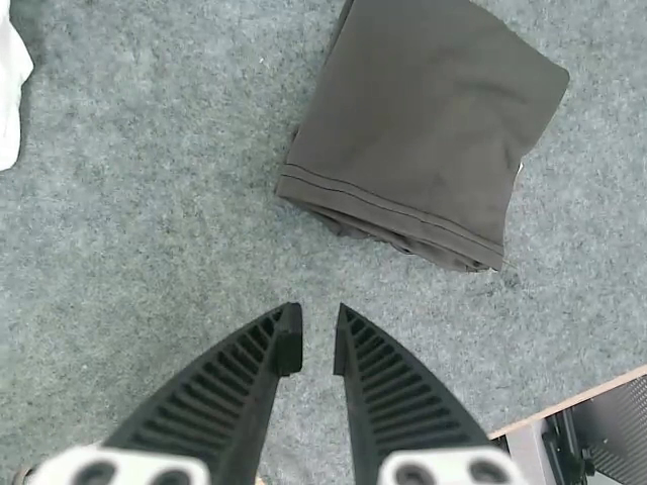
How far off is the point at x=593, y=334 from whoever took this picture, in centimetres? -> approximately 33.9 cm
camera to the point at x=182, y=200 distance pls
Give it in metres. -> approximately 0.264 m
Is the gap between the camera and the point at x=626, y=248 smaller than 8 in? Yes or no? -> no
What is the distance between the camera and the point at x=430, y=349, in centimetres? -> approximately 30.6 cm
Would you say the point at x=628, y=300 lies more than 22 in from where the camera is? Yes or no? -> no
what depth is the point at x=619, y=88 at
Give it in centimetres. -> approximately 33.8 cm
